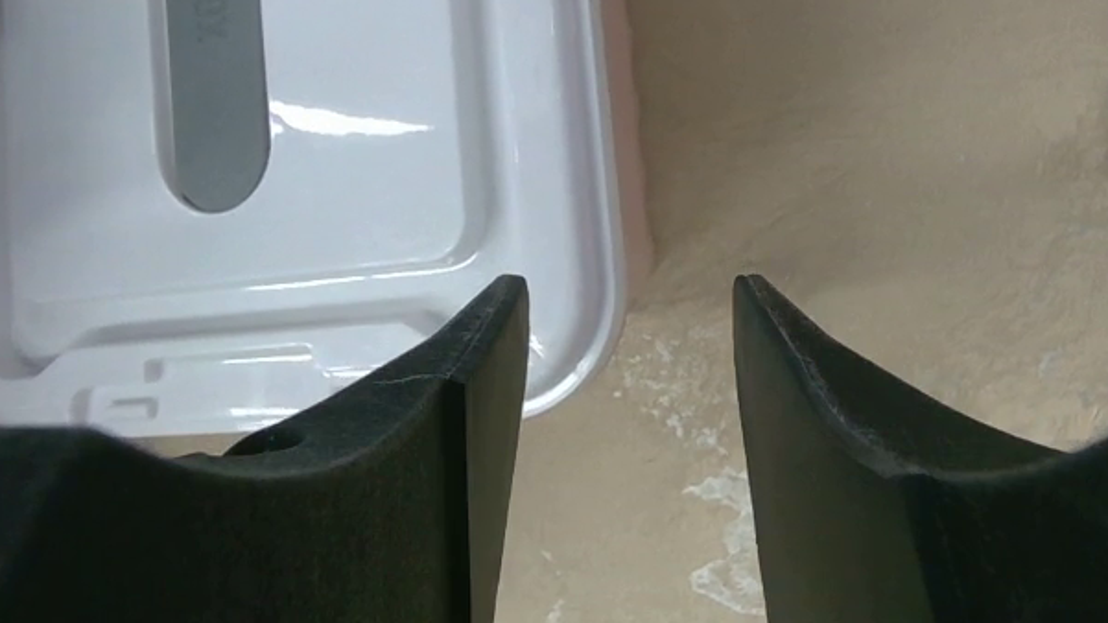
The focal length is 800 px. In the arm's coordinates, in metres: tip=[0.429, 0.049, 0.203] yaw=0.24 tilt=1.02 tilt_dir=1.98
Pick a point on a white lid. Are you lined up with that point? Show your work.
White lid: pixel (153, 316)
Spot straight below the gripper: (757, 289)
Offset right in the picture ~ -0.147 m
Offset up in the picture ~ -0.007 m
Picture right, in the arm's axes = (cos(yaw), sin(yaw)) = (cos(0.24), sin(0.24)) = (0.971, 0.238)
Picture up, in the arm's axes = (-sin(yaw), cos(yaw)) = (-0.238, 0.971)
Move = offset right * picture right + offset up * picture up = -0.147 * (0.971, 0.238) + (-0.007) * (-0.238, 0.971) = (-0.141, -0.042) m
Target = tip + move = (0.429, 0.049) + (-0.141, -0.042) = (0.288, 0.007) m
Distance to move = sqrt((-0.141)**2 + (-0.042)**2) = 0.147 m
Lined up (within 0.02 m)? 0.147 >= 0.02, so no
